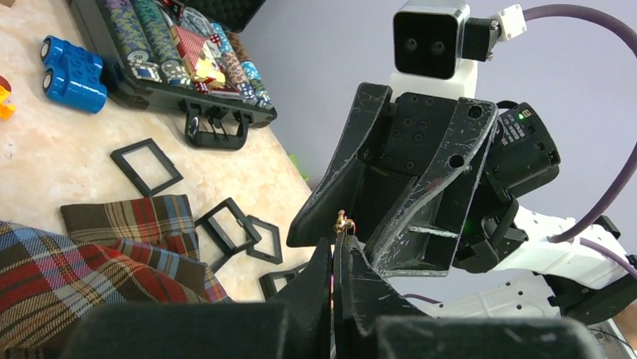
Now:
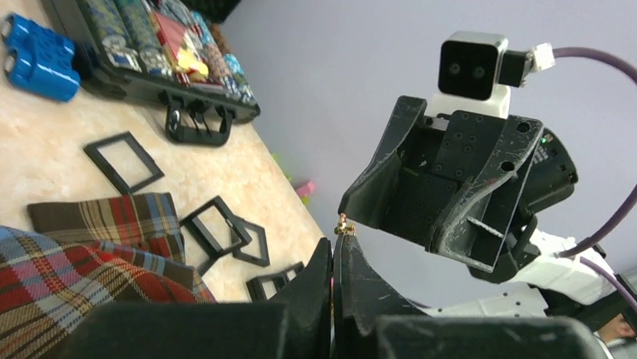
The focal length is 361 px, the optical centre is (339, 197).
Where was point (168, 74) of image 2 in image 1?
[187, 84]
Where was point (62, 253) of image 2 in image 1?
[77, 250]
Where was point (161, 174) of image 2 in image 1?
[180, 177]
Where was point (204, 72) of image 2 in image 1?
[221, 80]
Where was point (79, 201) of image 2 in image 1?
[105, 203]
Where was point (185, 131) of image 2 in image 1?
[204, 136]
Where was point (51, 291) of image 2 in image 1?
[67, 281]
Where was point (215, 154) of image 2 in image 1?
[233, 157]
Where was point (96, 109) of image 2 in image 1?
[121, 118]
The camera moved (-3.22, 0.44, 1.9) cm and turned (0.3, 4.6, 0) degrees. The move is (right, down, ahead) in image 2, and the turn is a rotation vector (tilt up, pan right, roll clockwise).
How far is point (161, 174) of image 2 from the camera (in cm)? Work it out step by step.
Same point in image 1: (180, 177)
Lens distortion: small
With the camera's turn undone = (180, 177) rotated by (-0.3, -4.6, 0) degrees = (144, 178)
Disparity in x = 144 - 161 = -17 px
Pixels from centre = 144 - 339 = -195 px
Depth = (focal length · move right - pixels from centre · move ahead) / disparity = (361 · (-3.22) - (-195) · 1.9) / (-17) = (-1162.42 - (-370.5)) / (-17) = -791.92 / (-17) = 46.6 cm
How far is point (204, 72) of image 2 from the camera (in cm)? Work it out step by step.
Same point in image 1: (221, 80)
Lens distortion: small
With the camera's turn undone = (221, 80) rotated by (-0.3, -4.6, 0) degrees = (188, 79)
Disparity in x = 188 - 204 = -16 px
Pixels from centre = 188 - 339 = -151 px
Depth = (focal length · move right - pixels from centre · move ahead) / disparity = (361 · (-3.22) - (-151) · 1.9) / (-16) = (-1162.42 - (-286.9)) / (-16) = -875.52 / (-16) = 54.7 cm
